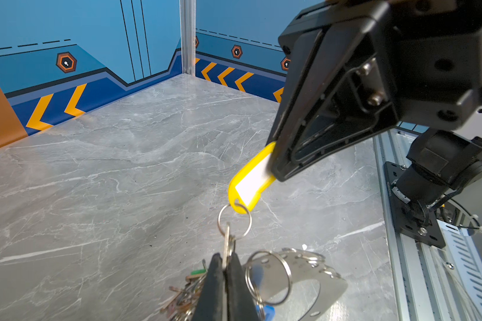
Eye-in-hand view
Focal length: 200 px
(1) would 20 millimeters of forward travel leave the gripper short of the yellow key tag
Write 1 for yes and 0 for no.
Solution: 1
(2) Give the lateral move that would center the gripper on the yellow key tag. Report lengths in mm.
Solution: That's 19 millimeters right.
